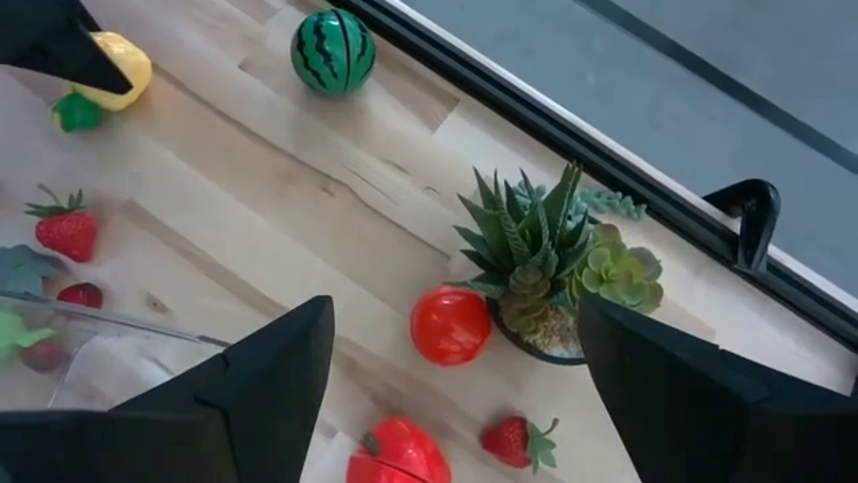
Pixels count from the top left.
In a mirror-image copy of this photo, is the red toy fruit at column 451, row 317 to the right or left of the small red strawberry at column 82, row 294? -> left
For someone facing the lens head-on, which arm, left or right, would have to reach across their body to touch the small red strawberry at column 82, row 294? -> left
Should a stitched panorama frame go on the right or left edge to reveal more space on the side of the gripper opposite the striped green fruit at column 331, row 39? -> right
